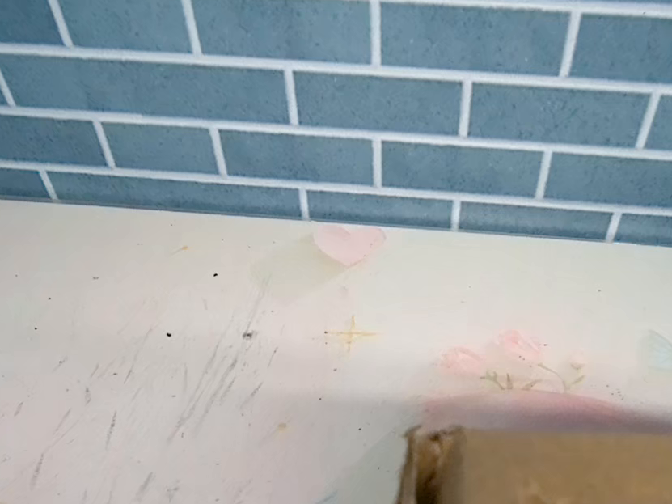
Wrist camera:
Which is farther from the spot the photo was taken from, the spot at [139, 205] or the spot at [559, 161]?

spot at [139, 205]

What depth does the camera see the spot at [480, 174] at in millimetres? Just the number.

431

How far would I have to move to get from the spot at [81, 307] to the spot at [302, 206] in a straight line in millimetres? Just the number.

185

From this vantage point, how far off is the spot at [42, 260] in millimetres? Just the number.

414

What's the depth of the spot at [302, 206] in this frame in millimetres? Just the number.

480

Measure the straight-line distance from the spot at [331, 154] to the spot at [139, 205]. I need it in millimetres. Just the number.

177

